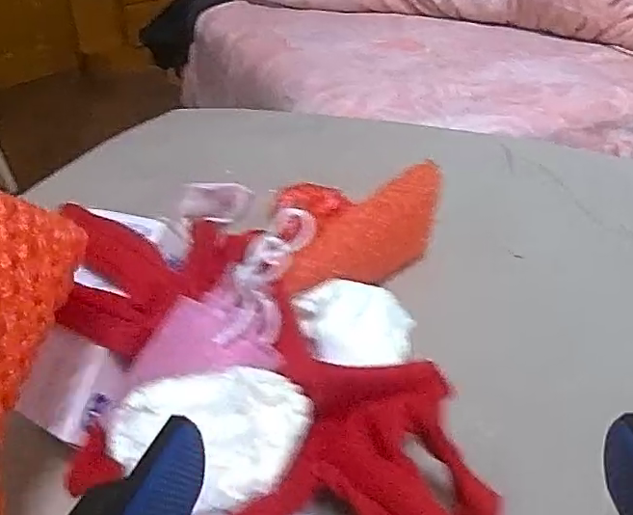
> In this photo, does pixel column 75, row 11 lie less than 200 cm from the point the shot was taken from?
no
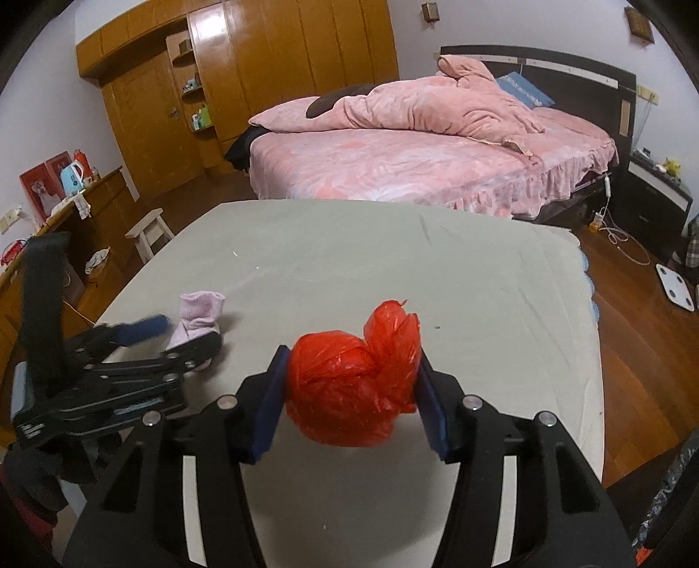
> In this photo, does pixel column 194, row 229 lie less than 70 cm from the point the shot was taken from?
yes
